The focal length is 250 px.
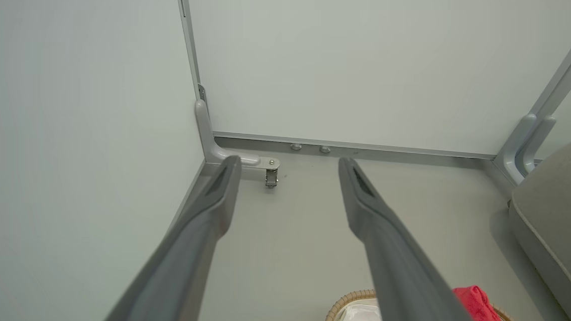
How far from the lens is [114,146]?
0.32m

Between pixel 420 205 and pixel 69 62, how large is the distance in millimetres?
797

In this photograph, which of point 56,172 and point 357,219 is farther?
point 56,172

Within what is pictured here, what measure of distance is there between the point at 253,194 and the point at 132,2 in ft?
1.65

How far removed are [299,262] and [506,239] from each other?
21.78 inches

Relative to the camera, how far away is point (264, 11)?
53.9 cm

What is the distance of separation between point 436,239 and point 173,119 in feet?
2.23

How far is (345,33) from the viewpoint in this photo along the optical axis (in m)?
0.56

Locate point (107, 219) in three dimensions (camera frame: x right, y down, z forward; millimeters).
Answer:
(-232, 77, 314)

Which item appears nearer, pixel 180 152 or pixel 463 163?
pixel 180 152

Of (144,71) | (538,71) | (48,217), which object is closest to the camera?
(48,217)

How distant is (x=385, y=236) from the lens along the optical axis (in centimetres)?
7.3

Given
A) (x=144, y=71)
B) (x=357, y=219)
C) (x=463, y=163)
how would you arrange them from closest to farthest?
(x=357, y=219) → (x=144, y=71) → (x=463, y=163)

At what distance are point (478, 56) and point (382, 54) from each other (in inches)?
9.39

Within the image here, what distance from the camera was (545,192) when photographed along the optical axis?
0.50 metres

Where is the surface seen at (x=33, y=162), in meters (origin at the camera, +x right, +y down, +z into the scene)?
(-0.227, 0.002, 0.208)

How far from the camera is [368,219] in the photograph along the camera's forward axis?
81mm

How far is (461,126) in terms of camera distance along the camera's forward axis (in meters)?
0.71

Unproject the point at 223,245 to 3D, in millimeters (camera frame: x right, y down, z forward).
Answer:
(-143, 195, 569)

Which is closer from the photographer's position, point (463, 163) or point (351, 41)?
point (351, 41)

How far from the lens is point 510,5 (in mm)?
508

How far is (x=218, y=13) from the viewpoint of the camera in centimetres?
54.3

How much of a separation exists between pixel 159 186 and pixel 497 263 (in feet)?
2.56
